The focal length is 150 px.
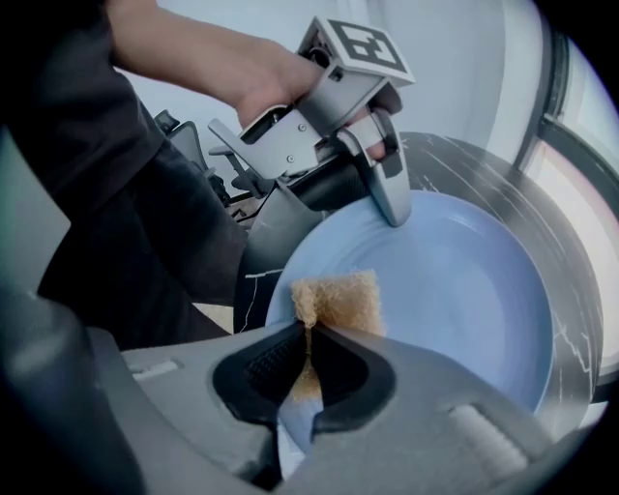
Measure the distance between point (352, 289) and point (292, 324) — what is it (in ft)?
0.17

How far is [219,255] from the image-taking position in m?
0.22

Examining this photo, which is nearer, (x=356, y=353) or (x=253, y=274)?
(x=356, y=353)

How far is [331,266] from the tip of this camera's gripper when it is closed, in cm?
5.2

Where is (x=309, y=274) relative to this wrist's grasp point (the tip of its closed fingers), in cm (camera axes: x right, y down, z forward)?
(0.6, -3.0, 1.9)

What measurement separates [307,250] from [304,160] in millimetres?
71

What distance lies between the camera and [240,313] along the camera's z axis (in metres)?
0.14

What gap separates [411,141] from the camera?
0.29m

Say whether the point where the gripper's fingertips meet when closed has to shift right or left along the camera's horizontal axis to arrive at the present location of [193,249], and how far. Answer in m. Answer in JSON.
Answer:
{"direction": "left", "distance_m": 0.169}

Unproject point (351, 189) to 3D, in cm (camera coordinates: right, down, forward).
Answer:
(4.3, -6.2, 14.6)

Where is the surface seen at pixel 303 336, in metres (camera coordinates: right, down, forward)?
(-0.005, 0.064, 0.096)

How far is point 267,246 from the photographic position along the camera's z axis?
0.18 metres

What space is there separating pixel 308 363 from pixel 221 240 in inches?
8.76

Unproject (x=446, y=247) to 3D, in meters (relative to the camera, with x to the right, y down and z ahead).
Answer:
(0.137, -0.001, 0.116)

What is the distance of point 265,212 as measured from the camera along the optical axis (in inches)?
8.67

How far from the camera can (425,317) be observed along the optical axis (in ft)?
0.32

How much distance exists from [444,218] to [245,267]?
0.23 meters

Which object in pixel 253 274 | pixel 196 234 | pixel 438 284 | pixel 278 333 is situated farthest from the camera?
pixel 196 234

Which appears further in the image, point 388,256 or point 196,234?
point 196,234

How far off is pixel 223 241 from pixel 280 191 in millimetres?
131

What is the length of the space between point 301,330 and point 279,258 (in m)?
0.09

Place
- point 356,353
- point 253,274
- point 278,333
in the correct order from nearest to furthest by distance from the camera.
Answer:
point 356,353
point 278,333
point 253,274

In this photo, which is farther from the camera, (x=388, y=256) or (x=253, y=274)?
(x=253, y=274)

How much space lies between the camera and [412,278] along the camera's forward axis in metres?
0.12

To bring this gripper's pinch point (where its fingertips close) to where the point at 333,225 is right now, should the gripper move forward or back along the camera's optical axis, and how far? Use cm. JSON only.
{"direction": "forward", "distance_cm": 2.5}

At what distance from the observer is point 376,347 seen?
0.210 ft

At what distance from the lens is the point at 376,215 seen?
13.6 cm
